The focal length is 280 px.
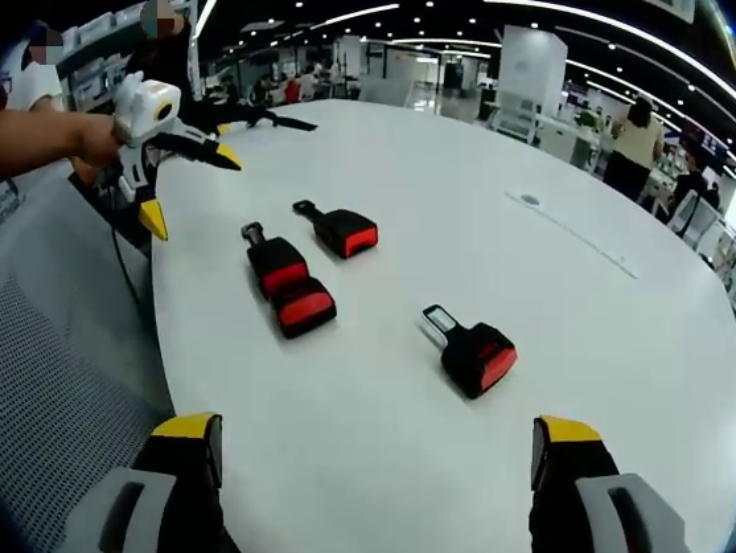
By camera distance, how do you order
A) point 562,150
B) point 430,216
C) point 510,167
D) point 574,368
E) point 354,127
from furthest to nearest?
point 562,150 > point 354,127 > point 510,167 > point 430,216 > point 574,368

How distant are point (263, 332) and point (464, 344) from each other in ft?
0.56

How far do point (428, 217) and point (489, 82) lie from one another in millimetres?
5590

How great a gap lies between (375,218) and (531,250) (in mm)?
225

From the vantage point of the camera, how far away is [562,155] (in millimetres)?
2227

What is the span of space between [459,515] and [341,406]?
118mm

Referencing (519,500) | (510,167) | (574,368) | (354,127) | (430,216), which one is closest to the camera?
(519,500)

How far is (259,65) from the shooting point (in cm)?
405.5

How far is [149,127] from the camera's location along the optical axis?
21.7 cm

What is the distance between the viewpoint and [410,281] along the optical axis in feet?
0.95

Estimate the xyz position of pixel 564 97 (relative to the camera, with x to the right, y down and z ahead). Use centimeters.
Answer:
(347.5, -320.9, 326.5)

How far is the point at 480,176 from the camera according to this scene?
54.1 centimetres

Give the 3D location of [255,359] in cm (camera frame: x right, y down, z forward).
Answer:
(-9.5, 6.9, 21.6)

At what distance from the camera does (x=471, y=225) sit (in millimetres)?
380

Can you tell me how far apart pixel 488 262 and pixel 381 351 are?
181 millimetres

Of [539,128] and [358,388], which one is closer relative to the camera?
[358,388]

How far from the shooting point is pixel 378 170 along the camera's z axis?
53.2cm

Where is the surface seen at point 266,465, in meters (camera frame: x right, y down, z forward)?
(-0.070, 0.128, 0.151)

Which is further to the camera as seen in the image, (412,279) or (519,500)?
(412,279)

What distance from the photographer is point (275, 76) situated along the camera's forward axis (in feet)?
14.08

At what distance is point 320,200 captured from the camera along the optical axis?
42.7cm

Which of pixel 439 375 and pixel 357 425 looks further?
pixel 439 375

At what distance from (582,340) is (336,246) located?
293 mm
